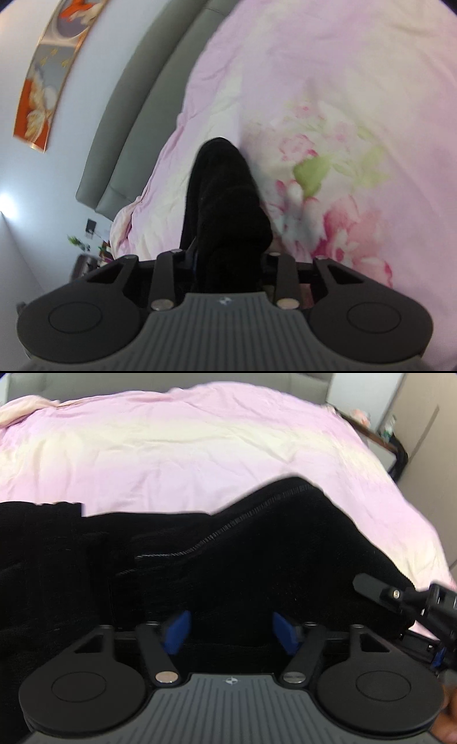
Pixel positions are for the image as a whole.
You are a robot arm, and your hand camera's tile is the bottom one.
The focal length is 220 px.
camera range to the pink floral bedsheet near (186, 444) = 16.5 inches.
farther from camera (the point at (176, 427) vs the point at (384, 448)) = The point at (384, 448).
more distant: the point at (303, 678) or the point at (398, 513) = The point at (398, 513).
